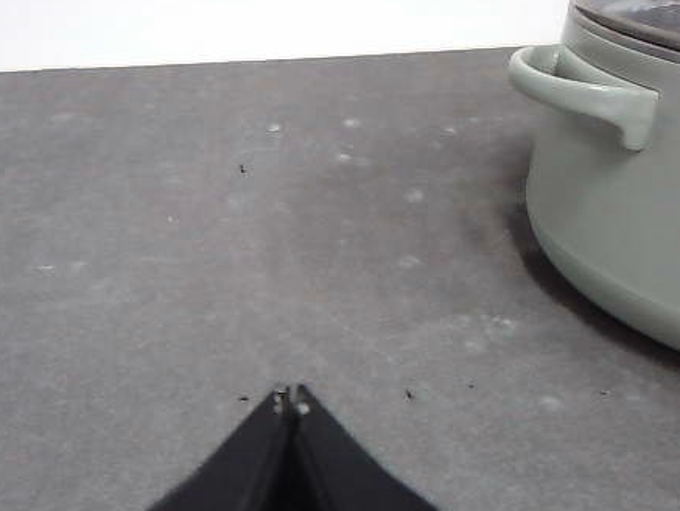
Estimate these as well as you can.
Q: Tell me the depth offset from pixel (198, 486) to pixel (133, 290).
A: 28.5 centimeters.
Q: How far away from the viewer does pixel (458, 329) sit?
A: 35.0 centimeters.
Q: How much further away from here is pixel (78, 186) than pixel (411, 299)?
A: 11.3 centimeters.
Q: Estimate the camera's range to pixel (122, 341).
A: 33.6 centimeters.
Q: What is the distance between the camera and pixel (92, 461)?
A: 27.3 centimeters.
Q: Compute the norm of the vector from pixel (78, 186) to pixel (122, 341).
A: 18.9 centimeters.
